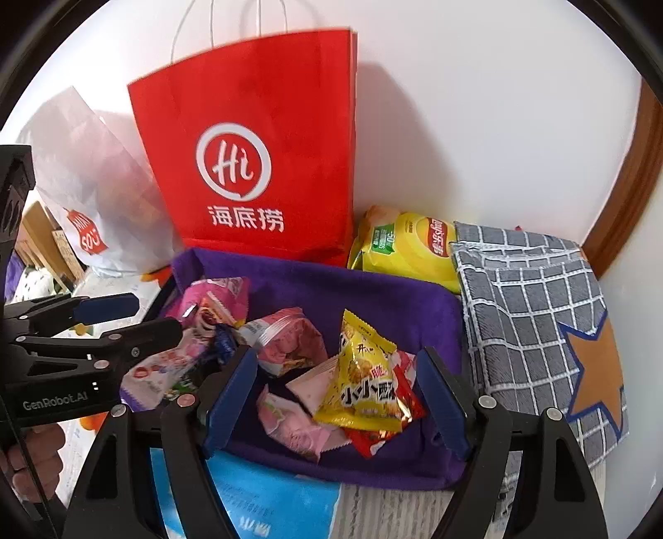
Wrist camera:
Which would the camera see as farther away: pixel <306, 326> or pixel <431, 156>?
Pixel <431, 156>.
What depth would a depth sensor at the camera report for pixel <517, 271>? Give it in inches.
10.5 inches.
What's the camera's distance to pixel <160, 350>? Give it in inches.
4.5 inches.
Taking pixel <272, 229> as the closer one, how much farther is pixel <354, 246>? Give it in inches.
1.7 inches.
